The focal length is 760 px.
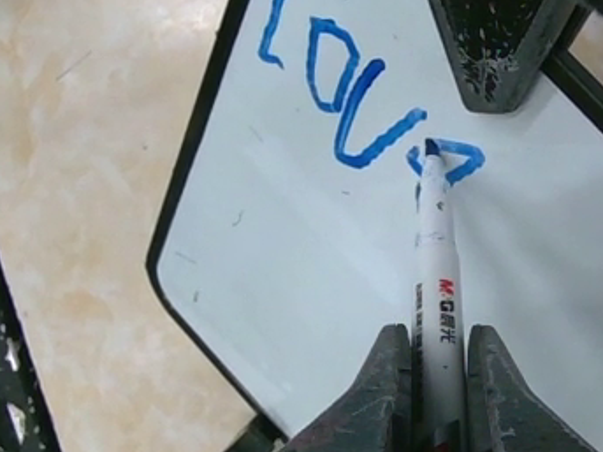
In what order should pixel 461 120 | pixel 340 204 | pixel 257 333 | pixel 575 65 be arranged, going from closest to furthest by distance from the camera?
pixel 575 65 → pixel 461 120 → pixel 340 204 → pixel 257 333

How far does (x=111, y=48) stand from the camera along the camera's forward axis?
0.362m

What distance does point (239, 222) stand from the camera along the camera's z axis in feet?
0.845

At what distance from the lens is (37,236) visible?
1.201 ft

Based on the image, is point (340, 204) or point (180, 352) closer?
point (340, 204)

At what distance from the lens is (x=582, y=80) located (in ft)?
0.473

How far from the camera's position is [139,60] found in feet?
1.177

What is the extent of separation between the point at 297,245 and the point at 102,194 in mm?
147

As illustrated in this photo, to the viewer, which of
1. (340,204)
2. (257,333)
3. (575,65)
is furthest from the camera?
(257,333)

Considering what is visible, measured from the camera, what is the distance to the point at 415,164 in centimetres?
18.7

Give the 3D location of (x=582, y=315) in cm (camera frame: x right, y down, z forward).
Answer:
(6.6, 2.1, 17.1)

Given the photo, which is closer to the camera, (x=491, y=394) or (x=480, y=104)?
(x=491, y=394)

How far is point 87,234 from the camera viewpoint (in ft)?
1.182

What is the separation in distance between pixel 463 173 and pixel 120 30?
22.9 cm

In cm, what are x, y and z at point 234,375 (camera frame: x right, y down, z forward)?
(-2.5, 6.0, 31.4)

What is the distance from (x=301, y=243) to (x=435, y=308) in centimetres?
10.0

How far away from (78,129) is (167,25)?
0.198ft

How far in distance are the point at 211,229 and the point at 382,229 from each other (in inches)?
3.21

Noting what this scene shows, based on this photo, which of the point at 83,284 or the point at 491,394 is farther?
the point at 83,284

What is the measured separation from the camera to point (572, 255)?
0.165m

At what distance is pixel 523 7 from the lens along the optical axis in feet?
0.447

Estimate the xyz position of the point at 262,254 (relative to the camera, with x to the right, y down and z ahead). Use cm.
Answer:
(-1.1, 0.9, 25.7)

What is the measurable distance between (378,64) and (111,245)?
0.207m
